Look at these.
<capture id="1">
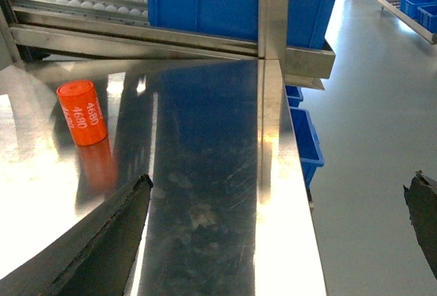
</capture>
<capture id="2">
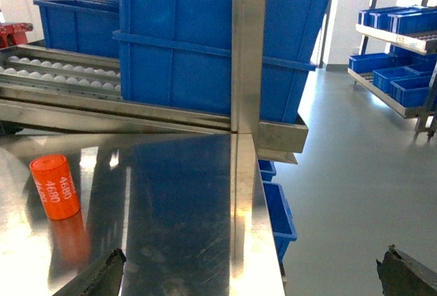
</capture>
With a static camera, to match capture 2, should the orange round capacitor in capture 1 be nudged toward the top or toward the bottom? toward the bottom
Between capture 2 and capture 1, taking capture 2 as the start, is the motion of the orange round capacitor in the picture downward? no
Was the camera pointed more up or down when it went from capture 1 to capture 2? up
